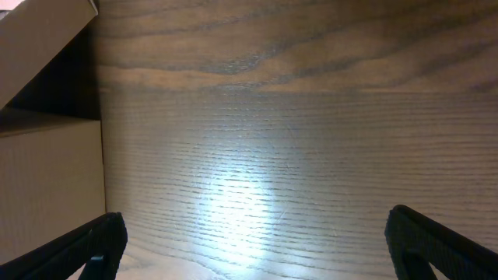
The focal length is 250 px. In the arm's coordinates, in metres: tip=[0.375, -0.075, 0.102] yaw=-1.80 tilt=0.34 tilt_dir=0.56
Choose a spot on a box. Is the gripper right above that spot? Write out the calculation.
Box: pixel (52, 201)
Going straight down, the gripper lands at: (282, 156)
Error right in the image ~ -0.183 m
Error up in the image ~ -0.039 m
Image right, in the arm's axes = (cos(yaw), sin(yaw)) = (cos(-1.80), sin(-1.80)) = (-0.227, -0.974)
Image up, in the arm's axes = (-sin(yaw), cos(yaw)) = (0.974, -0.227)
Move = error right * image right + error up * image up = -0.183 * (-0.227, -0.974) + (-0.039) * (0.974, -0.227) = (0.004, 0.187) m
Target = tip + move = (0.375, -0.075) + (0.004, 0.187) = (0.379, 0.112) m
Length of the move = sqrt(0.004**2 + 0.187**2) = 0.187 m
Lined up (within 0.02 m)? 0.187 >= 0.02, so no
